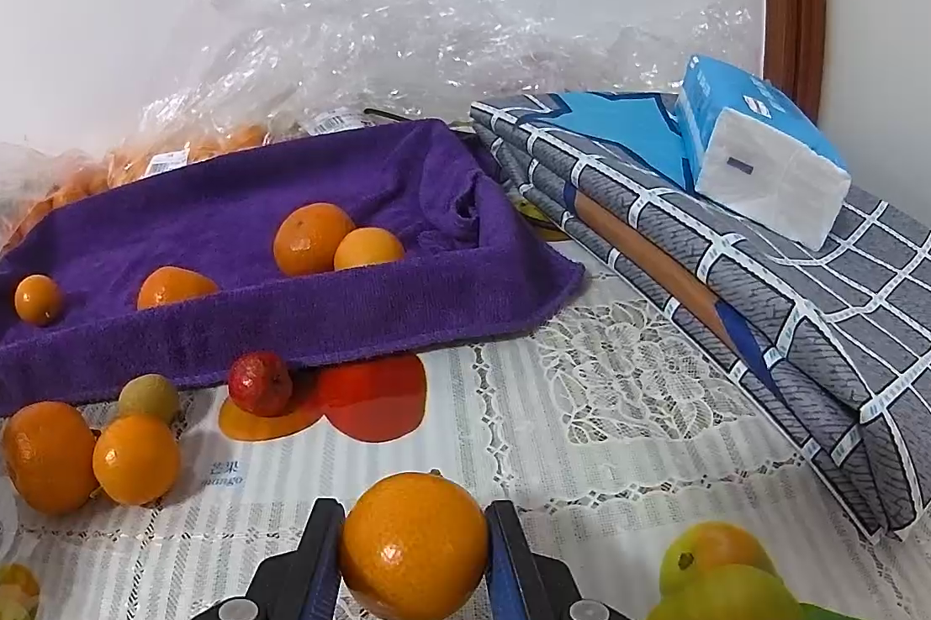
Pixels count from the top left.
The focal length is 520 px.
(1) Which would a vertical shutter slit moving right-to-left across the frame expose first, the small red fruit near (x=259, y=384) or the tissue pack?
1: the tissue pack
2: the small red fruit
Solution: 1
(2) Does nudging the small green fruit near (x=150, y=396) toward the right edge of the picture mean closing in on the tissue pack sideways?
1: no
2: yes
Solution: 2
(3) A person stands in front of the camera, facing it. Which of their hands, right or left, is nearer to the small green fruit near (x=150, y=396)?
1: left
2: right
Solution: 2
